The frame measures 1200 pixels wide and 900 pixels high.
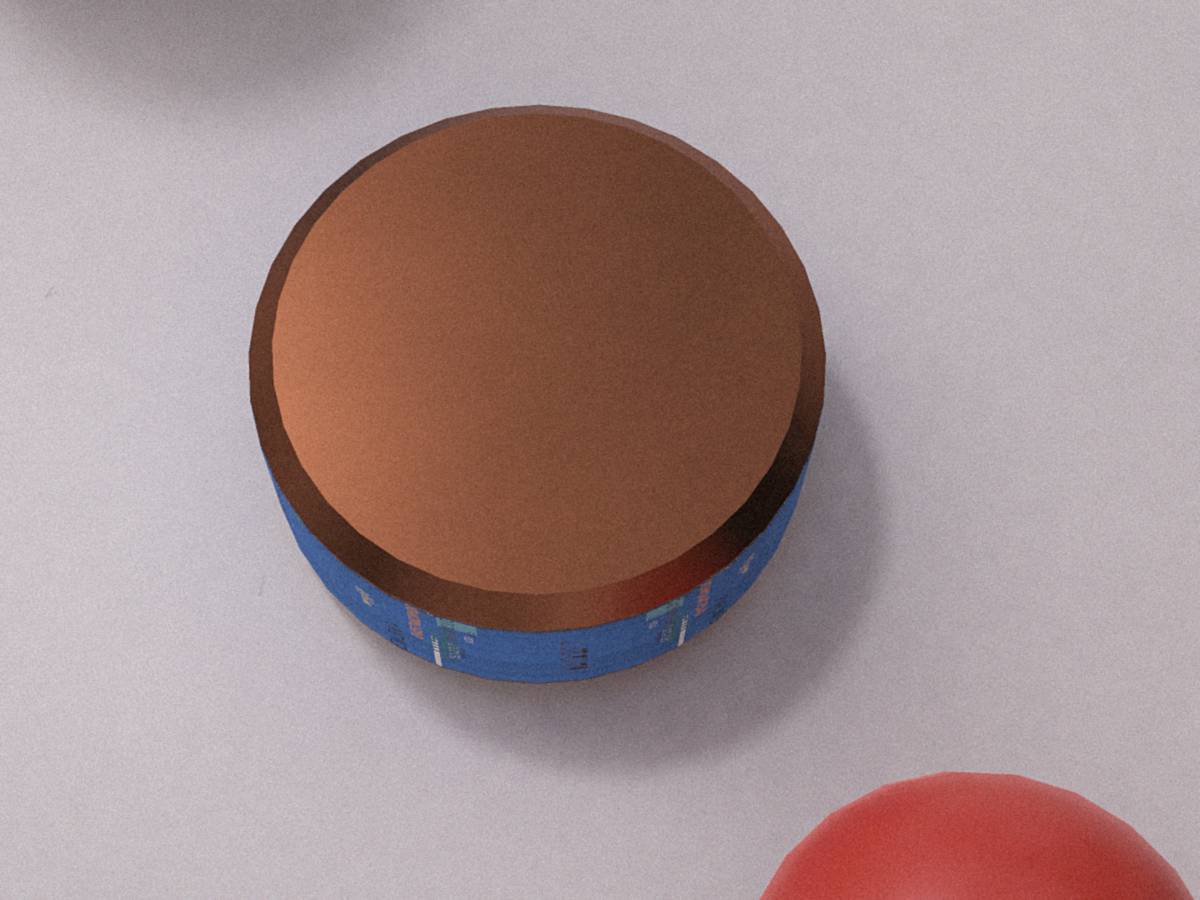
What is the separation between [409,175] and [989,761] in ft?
0.409

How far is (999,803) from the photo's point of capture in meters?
0.267

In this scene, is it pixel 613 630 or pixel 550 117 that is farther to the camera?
pixel 550 117

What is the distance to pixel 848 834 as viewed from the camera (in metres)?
0.269

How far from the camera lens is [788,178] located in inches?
14.09

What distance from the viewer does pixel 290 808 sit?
316 mm

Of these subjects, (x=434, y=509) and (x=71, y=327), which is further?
(x=71, y=327)

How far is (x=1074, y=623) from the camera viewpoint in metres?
0.329

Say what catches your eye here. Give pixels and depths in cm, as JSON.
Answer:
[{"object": "can", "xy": [537, 391], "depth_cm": 30.4}]

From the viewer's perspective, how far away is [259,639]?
326 millimetres

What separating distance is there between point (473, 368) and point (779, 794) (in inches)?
3.12

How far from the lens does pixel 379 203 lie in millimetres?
315

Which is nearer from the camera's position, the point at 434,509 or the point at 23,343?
the point at 434,509

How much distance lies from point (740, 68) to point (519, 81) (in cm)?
3.8

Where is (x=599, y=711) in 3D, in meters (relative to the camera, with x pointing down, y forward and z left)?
(0.040, 0.322, 0.000)

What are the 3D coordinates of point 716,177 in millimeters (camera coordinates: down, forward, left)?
(-41, 318, -18)

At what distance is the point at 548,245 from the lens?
313mm

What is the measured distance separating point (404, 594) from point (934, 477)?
0.093 meters
